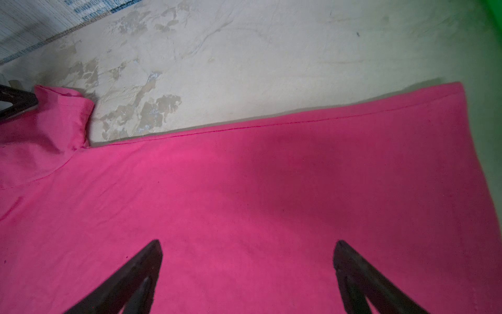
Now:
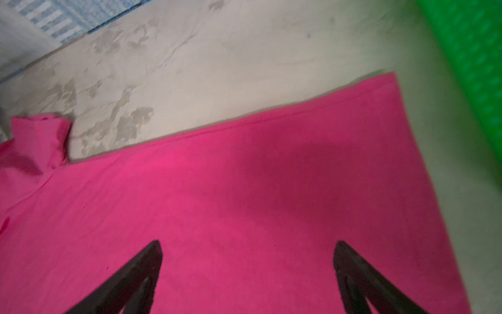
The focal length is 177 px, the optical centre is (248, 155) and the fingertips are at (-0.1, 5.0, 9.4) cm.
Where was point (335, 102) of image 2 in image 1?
[385, 109]
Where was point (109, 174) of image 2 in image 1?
[132, 161]
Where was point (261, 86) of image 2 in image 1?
[301, 84]
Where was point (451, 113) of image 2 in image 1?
out of view
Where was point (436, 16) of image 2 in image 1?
out of view
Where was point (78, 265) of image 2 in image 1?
[96, 250]
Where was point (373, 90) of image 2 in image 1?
[433, 100]
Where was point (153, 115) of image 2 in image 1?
[180, 104]
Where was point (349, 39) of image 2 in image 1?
[404, 42]
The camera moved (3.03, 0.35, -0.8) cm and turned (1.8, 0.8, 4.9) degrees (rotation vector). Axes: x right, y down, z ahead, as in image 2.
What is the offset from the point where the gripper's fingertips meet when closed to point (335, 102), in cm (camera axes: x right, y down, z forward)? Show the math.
Match in image 1: (385, 109)
Lens distortion: small
Corrected for the turn = (385, 109) rotated by (-1.8, -0.8, -4.9) degrees = (376, 104)
Parallax in x = 376 − 335 = 41 px
Pixels from centre = 376 − 248 = 128 px
Depth = (focal length × move right − pixels from centre × move ahead) ÷ parallax = (177 × 3.03 − 128 × (-0.8)) ÷ 41 = (536.31 − (-102.4)) ÷ 41 = 638.71 ÷ 41 = 15.6 cm
Right of the camera ≈ 7.7 cm
Down from the camera ≈ -4.4 cm
From the fingertips = (right, down, depth) − fingertips = (7.7, -4.4, 15.6) − (-0.1, 5.0, 9.4) = (7.8, -9.4, 6.2) cm
Would the fingertips close on that exact spot? no
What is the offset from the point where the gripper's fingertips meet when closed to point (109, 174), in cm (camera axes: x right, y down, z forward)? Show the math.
Match in image 1: (132, 161)
Lens distortion: small
Corrected for the turn = (132, 161) rotated by (-1.8, -0.8, -4.9) degrees = (129, 177)
Parallax in x = 129 − 109 = 20 px
Pixels from centre = 129 − 248 = -119 px
Depth = (focal length × move right − pixels from centre × move ahead) ÷ parallax = (177 × 3.03 − (-119) × (-0.8)) ÷ 20 = (536.31 − 95.2) ÷ 20 = 441.11 ÷ 20 = 22.1 cm
Right of the camera = (x − centre x) × depth ÷ focal length = (109 − 248) × 22.1 ÷ 177 = -17.4 cm
Down from the camera = (y − centre y) × depth ÷ focal length = (174 − 155) × 22.1 ÷ 177 = 2.4 cm
From the fingertips = (right, down, depth) − fingertips = (-17.4, 2.4, 22.1) − (-0.1, 5.0, 9.4) = (-17.3, -2.6, 12.7) cm
Would the fingertips close on that exact spot? no
